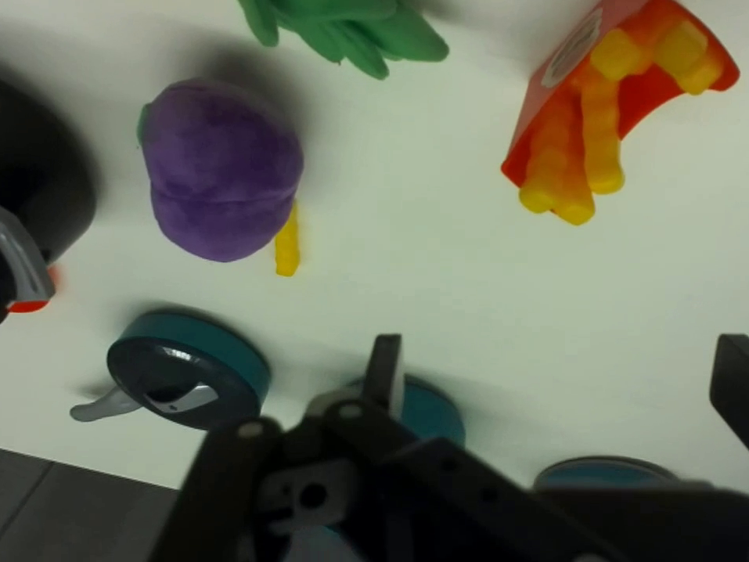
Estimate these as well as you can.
Question: Let me know whether the purple plush exceeds 3 cm in width.
A) No
B) Yes
Answer: B

Question: Which is closest to the camera between the purple plush and the pack?
A) the purple plush
B) the pack
Answer: B

